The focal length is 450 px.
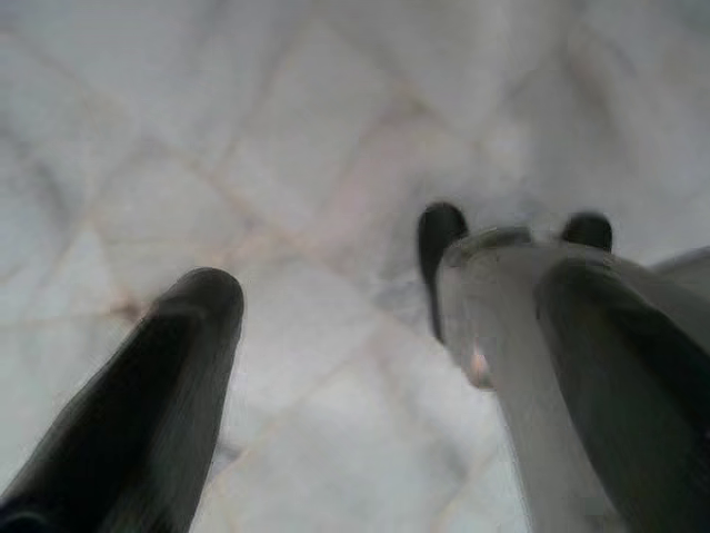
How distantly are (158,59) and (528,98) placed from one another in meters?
0.45

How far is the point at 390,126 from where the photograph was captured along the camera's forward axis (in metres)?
0.55

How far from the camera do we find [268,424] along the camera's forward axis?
0.62 meters

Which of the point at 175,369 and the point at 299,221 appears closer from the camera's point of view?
the point at 175,369

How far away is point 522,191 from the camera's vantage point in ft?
1.83

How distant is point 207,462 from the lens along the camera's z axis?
0.263 ft

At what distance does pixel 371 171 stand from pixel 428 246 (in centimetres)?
11.5

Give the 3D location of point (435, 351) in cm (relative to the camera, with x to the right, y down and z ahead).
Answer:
(10.6, 11.2, 60.0)

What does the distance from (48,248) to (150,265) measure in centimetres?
13.1

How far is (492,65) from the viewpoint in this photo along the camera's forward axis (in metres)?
0.54

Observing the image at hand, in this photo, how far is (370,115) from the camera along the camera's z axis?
0.55 meters

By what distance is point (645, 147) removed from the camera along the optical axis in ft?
1.79

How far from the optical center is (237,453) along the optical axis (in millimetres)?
628

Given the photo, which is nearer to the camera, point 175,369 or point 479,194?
point 175,369

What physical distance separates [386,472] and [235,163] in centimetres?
45.9

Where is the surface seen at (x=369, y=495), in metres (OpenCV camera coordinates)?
(0.020, 0.321, 0.633)

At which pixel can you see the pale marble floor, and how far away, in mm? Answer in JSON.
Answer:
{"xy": [278, 134], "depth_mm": 551}
